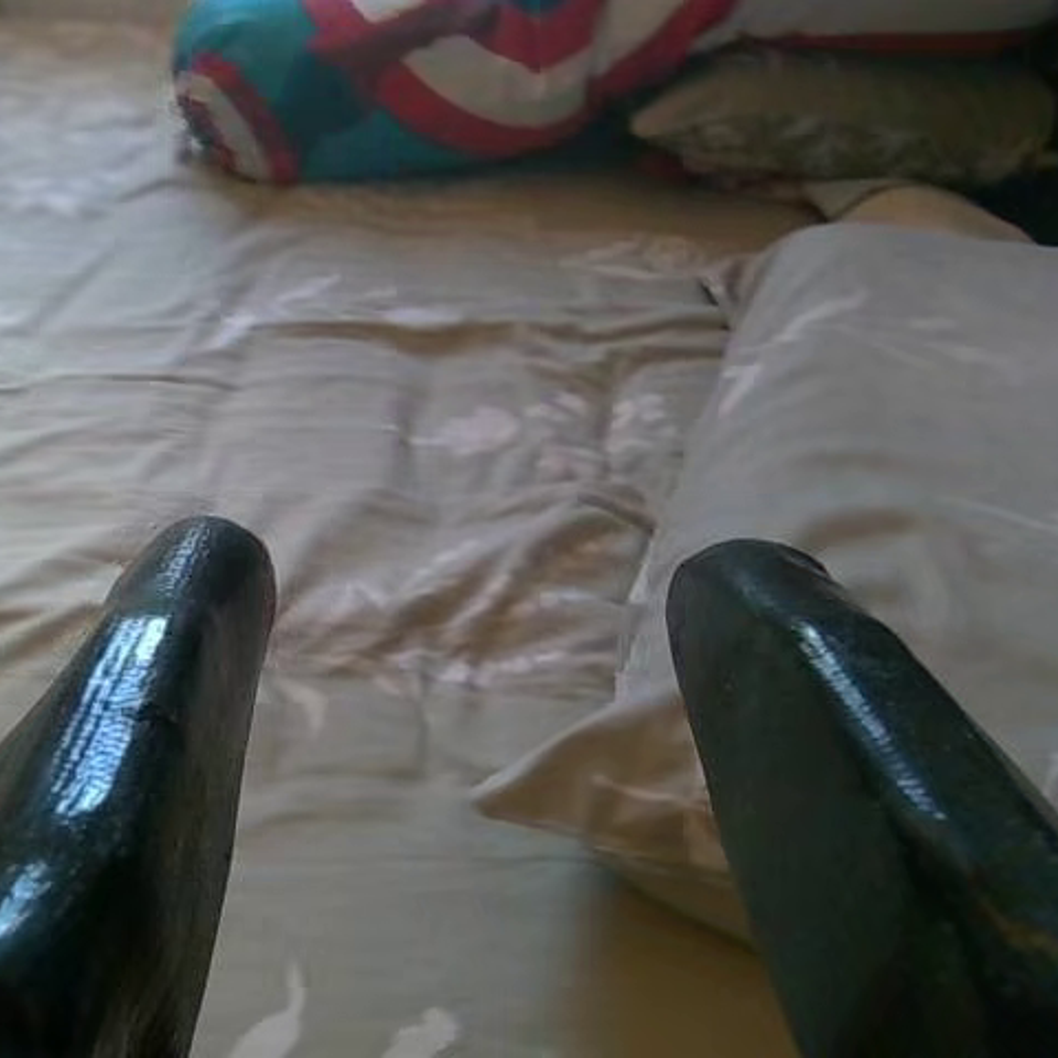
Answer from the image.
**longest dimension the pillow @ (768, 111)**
0.428m

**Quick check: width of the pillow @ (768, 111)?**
0.114m

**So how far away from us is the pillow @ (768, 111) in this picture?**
0.852m

